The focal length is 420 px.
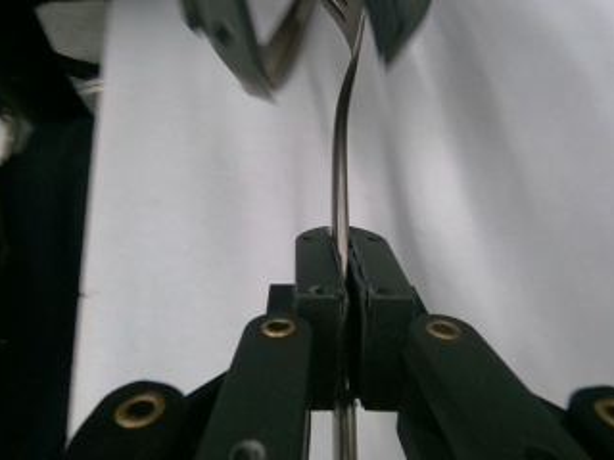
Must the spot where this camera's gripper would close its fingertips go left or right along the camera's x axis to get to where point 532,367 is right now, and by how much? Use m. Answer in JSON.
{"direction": "right", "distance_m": 0.058}

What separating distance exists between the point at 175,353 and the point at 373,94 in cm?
12.4

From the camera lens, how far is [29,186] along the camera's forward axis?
0.856 feet

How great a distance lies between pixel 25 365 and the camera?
23.6cm

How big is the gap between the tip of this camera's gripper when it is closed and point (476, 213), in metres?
0.060

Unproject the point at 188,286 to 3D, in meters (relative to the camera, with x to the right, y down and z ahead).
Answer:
(-0.042, 0.020, 0.149)

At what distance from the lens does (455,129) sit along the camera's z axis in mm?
157

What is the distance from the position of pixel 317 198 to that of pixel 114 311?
8.5cm

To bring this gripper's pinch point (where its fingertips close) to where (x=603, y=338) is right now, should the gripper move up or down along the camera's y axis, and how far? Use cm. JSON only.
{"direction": "down", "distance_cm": 2.4}

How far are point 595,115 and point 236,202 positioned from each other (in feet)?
0.434

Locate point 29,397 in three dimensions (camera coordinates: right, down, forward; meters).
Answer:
(-0.160, 0.097, 0.234)

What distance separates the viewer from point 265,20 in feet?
0.668

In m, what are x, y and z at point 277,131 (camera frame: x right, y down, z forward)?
(-0.012, -0.041, 0.172)

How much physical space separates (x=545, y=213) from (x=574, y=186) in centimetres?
1.4

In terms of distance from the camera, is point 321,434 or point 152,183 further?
point 152,183

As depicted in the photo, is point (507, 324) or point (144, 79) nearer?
point (507, 324)

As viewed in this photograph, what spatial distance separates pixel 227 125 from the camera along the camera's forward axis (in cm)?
17.8

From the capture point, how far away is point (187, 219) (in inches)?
6.36

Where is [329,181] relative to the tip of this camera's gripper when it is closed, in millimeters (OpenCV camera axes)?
(3, -25, 44)

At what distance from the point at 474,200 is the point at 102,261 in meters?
0.140

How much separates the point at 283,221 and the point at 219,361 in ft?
0.175

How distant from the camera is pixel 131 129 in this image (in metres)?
0.188

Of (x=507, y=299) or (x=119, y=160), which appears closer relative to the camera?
(x=507, y=299)

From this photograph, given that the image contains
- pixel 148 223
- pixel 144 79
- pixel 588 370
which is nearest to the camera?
pixel 588 370

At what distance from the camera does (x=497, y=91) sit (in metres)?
0.160

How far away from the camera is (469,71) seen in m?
0.167

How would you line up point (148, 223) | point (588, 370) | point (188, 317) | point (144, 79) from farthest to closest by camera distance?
1. point (144, 79)
2. point (148, 223)
3. point (188, 317)
4. point (588, 370)
